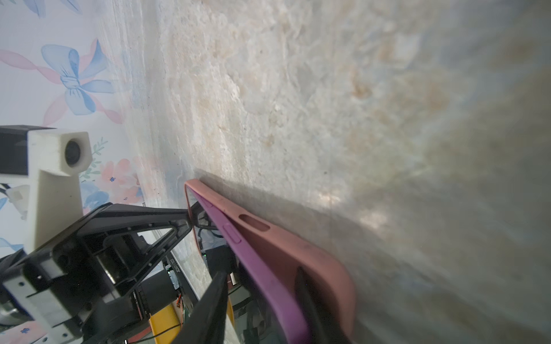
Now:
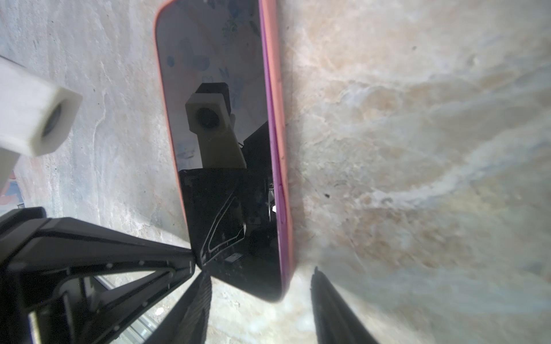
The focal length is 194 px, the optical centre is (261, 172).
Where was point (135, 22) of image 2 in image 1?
[195, 116]
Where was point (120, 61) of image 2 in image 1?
[188, 140]
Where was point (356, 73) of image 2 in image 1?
[415, 259]
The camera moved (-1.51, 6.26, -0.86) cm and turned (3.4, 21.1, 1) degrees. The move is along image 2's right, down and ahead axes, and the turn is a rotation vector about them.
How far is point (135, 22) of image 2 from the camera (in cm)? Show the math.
In image 1: (195, 116)
Lens distortion: small, but non-square pixels can throw off triangulation
Depth ≈ 12.7 cm
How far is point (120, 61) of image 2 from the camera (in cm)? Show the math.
In image 1: (188, 140)
Lens distortion: small, but non-square pixels can throw off triangulation
Depth ≈ 14.4 cm
